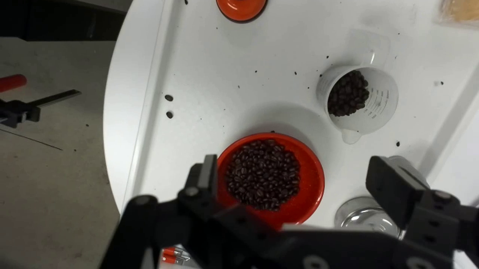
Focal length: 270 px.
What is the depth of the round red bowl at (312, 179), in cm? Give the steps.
True size: about 16.5 cm
Edge pixels: (221, 155), (321, 199)
Size in the image = sqrt((321 - 221)^2 + (199 - 155)^2) = 109 px
Depth = focal length * true size / size in the image = 270 * 16.5 / 109 = 40.9 cm
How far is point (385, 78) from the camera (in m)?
0.343
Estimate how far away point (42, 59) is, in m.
1.163
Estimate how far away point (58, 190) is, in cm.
137.1
